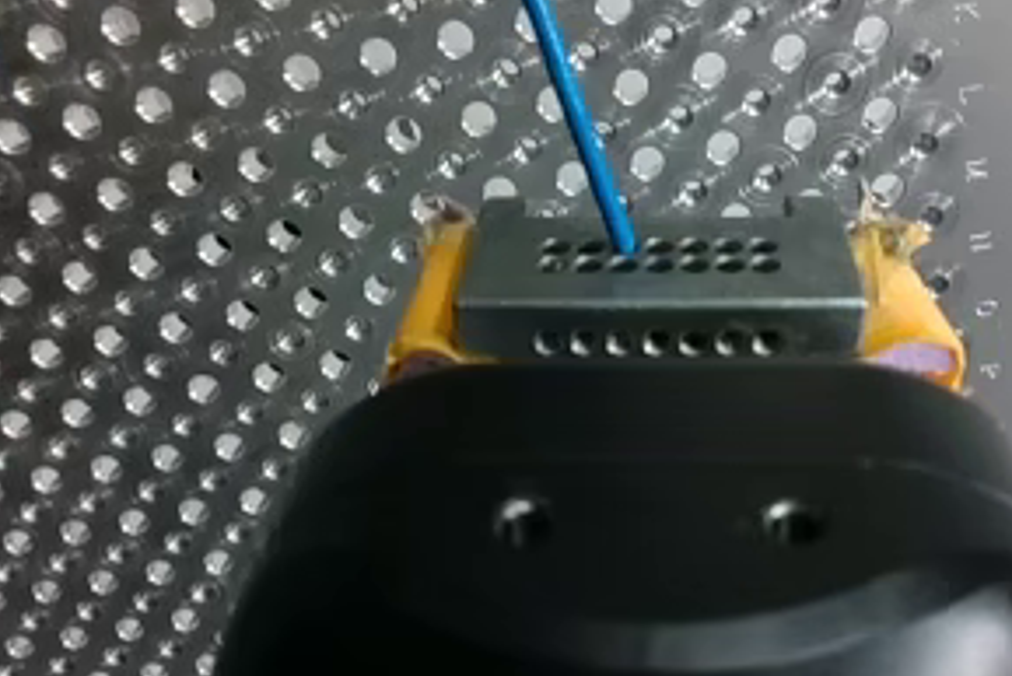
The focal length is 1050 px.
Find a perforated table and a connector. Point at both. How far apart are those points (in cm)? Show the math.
Perforated table: at (99, 225), depth ≈ 28.7 cm
Connector: at (656, 320), depth ≈ 12.3 cm
Gap in the image plane ≈ 14.9 cm
Depth gap = 28.7 - 12.3 = 16.4 cm
Distance = √(gap in the image plane² + depth gap²) = √(14.9² + 16.4²) = 22.2 cm
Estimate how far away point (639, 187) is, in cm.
27.8
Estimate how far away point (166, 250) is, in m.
0.289
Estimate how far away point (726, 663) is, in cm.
6.6
